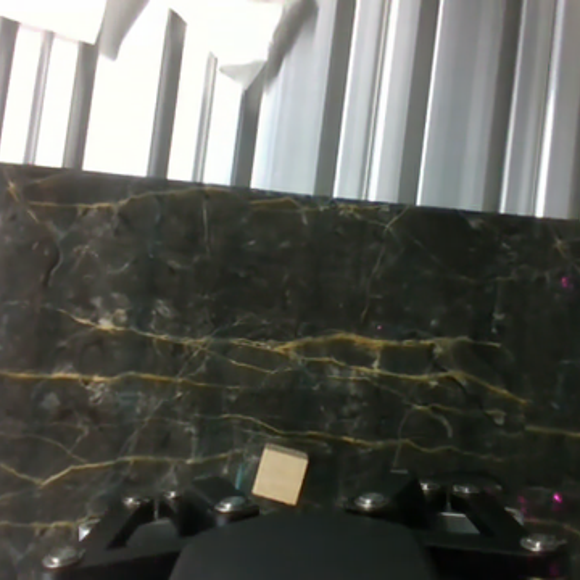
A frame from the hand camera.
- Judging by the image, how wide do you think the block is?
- 0.021 m.
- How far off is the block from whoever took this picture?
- 0.318 m.
